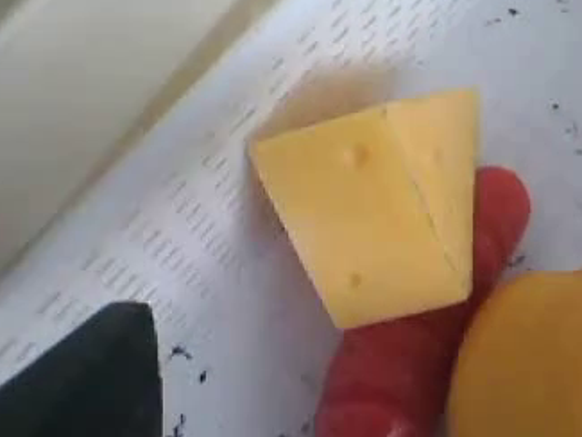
closer: the surface at x=56, y=285 or the surface at x=33, y=36	the surface at x=33, y=36
the surface at x=33, y=36 ↔ the surface at x=196, y=264 distance	4.2 inches
straight-line distance the surface at x=468, y=353 to the surface at x=425, y=70	3.6 inches
the surface at x=196, y=264 depth value	8.4 inches
the surface at x=230, y=242 distance from viewpoint	8.7 inches
the surface at x=63, y=325 camera range	6.9 inches
extra camera distance the surface at x=425, y=70 compared to the surface at x=468, y=353	2.2 inches
